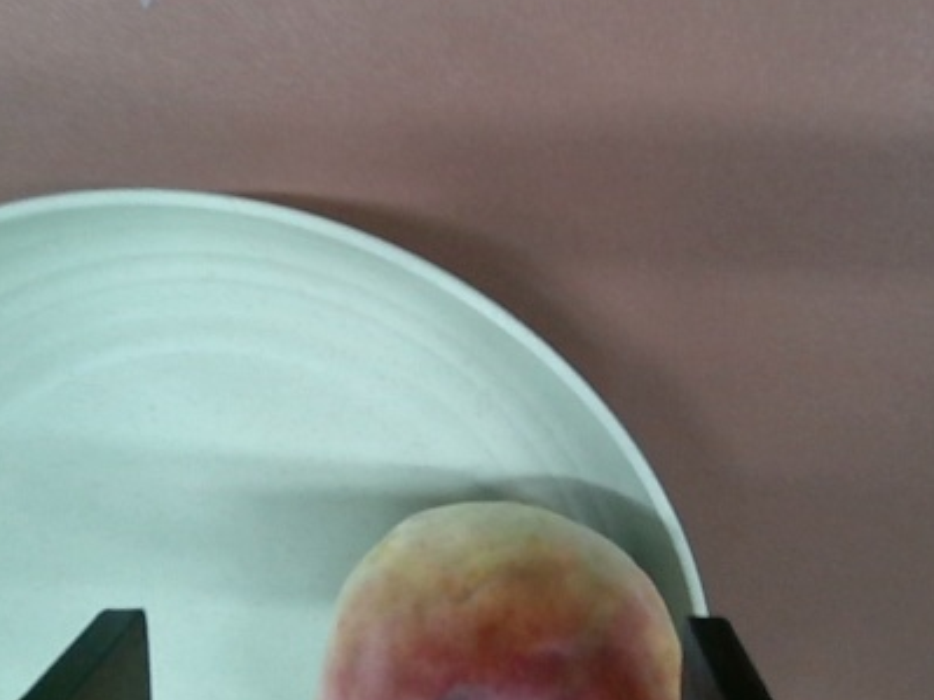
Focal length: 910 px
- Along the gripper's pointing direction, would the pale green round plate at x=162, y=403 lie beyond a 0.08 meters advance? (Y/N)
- N
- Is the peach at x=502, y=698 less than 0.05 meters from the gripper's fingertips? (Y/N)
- Y
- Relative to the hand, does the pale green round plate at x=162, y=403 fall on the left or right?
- To grasp the pale green round plate at x=162, y=403, the jaws have to slide left.
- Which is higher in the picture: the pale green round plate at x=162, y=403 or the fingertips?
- The pale green round plate at x=162, y=403 is higher in the picture.
